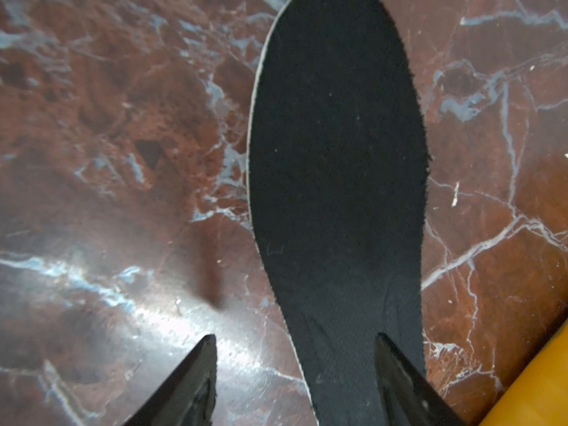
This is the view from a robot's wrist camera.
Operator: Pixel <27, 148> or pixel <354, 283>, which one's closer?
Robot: Pixel <27, 148>, by the look of it.
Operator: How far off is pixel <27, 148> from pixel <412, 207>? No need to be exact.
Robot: approx 15 centimetres
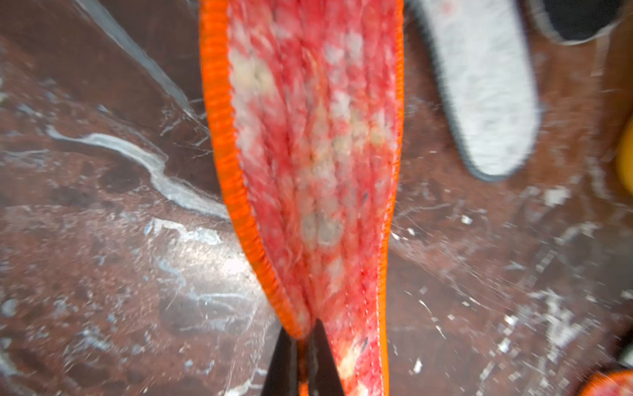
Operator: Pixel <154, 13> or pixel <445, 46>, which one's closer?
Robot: Pixel <154, 13>, by the look of it.
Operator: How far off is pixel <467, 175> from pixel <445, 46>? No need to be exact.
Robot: approx 8 centimetres
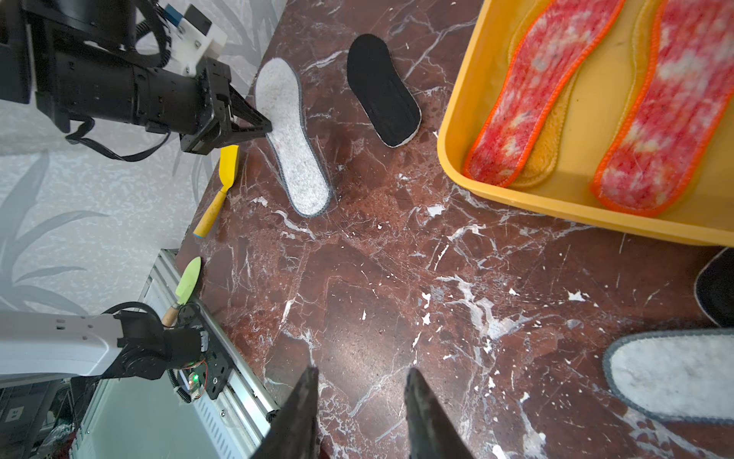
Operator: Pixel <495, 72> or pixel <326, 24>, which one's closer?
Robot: Pixel <495, 72>, by the look of it.
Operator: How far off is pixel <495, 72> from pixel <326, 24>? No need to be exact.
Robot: approx 38 centimetres
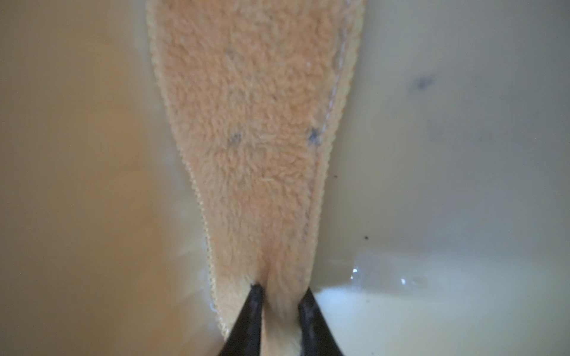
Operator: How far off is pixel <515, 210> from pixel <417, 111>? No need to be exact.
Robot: approx 5 centimetres
